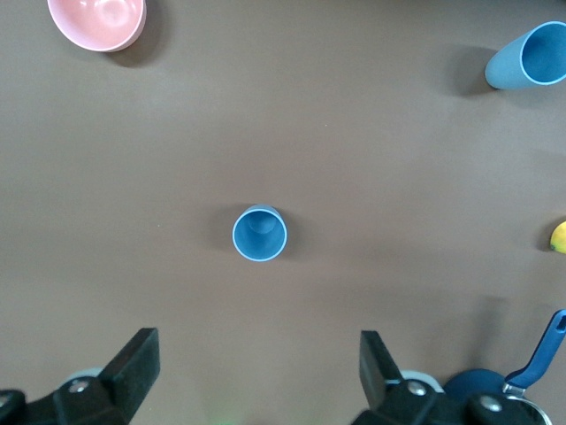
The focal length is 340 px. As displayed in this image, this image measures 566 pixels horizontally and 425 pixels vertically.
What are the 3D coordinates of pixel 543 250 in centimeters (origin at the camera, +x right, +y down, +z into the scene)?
(46.5, 6.5, 61.1)

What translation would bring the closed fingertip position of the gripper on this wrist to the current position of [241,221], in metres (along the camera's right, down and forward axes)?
(-0.060, -0.047, 0.395)

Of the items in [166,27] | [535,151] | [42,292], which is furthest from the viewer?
[42,292]

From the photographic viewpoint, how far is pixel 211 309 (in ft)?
2.084

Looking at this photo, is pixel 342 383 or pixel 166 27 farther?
pixel 342 383

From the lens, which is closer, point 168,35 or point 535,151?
point 168,35

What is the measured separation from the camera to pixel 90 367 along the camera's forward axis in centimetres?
66.0

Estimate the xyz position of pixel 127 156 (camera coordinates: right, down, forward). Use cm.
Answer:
(-26.7, -9.8, 57.8)

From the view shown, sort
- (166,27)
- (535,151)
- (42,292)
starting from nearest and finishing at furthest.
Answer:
(166,27), (535,151), (42,292)

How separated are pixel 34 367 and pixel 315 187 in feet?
2.115

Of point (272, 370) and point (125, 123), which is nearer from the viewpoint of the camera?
point (125, 123)

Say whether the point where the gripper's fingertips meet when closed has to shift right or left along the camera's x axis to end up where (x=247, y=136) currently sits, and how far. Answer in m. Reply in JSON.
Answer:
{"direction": "left", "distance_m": 0.053}

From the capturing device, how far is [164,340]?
25.51 inches

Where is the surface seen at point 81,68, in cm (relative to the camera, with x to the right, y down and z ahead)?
(-33.0, -23.6, 55.0)

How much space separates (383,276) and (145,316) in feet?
1.468

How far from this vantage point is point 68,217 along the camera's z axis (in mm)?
600

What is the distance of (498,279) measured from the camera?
0.622 meters

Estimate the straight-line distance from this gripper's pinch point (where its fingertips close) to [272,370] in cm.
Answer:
55.4

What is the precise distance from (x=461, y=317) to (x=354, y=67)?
1.608 ft

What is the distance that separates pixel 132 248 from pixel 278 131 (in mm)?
332

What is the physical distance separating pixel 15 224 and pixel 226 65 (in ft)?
1.532

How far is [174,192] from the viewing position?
1.940 ft

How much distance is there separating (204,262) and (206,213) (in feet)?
0.295

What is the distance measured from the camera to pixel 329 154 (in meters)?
0.578

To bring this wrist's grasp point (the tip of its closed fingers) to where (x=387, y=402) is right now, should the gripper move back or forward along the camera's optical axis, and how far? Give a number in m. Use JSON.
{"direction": "back", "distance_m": 0.063}

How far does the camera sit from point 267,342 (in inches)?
25.54

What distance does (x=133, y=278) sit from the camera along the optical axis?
0.623 metres
